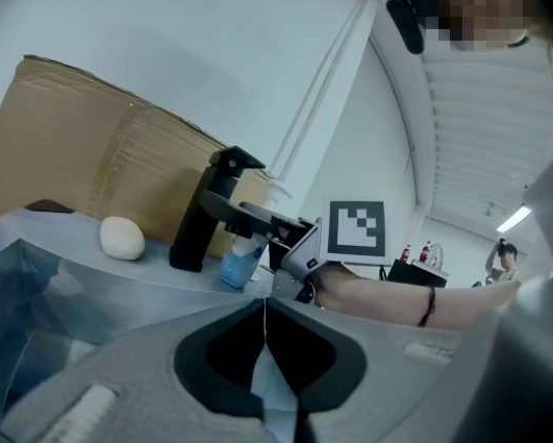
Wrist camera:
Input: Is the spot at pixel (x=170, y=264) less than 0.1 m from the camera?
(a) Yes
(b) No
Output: (b)
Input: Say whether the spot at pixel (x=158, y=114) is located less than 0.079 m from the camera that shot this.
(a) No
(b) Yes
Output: (a)
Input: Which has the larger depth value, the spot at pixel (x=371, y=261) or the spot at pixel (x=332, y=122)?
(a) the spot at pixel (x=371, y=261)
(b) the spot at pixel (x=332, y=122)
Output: (b)
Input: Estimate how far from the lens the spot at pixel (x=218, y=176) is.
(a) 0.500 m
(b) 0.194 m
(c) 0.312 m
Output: (b)
